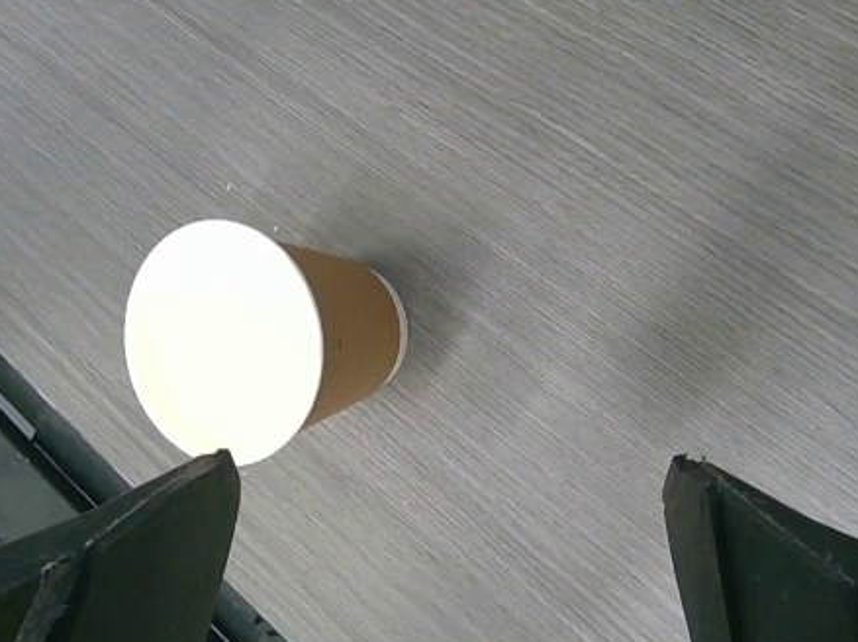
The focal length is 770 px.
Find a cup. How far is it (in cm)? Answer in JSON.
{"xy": [255, 337], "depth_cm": 26.7}
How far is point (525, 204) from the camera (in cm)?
31.8
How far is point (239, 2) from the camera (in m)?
0.362
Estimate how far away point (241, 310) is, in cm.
26.8
